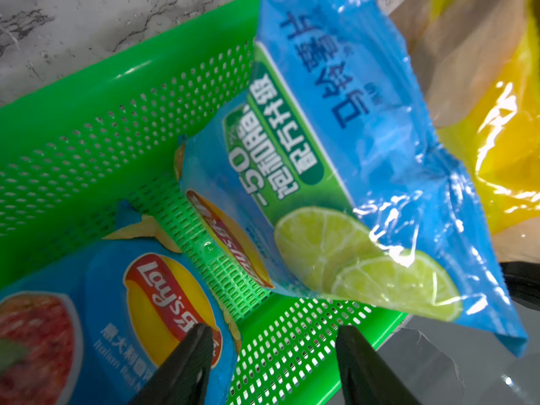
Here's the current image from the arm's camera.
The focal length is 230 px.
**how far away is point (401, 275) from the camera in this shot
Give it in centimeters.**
8.0 cm.

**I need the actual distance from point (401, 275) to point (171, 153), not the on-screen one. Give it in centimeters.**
19.5 cm.

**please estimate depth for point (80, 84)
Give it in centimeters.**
12.3 cm.

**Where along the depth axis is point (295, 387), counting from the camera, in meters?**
0.189 m.

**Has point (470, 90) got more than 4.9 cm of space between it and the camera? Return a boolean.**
True

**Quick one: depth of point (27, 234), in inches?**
7.2 in.

